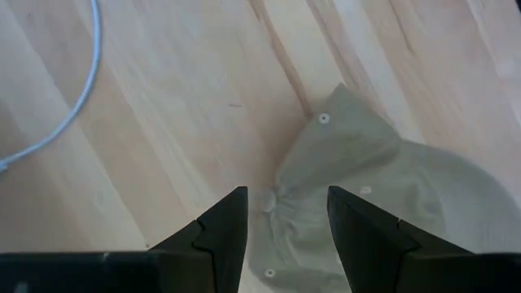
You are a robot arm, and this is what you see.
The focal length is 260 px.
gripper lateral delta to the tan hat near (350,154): right by 5.4 cm
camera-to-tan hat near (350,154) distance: 19.5 cm
